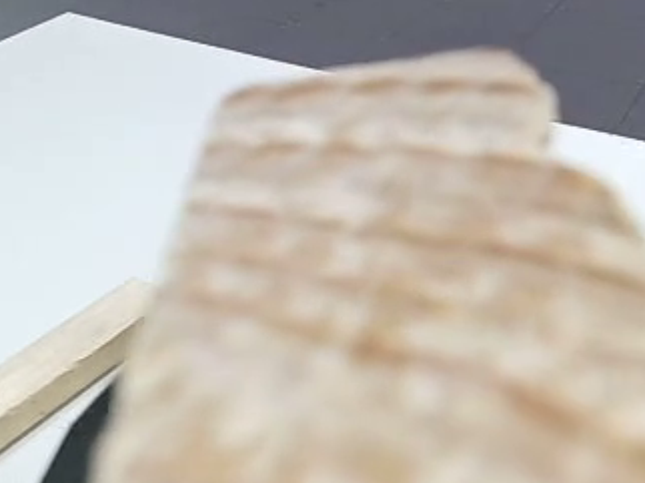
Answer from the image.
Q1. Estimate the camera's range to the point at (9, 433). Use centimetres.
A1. About 27.1 cm.

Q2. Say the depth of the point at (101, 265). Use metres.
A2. About 0.348 m.

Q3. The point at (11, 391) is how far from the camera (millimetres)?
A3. About 278 mm.

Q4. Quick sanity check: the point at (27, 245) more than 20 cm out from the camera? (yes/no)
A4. Yes.

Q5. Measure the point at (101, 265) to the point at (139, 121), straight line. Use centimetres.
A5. About 14.1 cm.

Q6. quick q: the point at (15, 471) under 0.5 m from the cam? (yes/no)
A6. Yes.

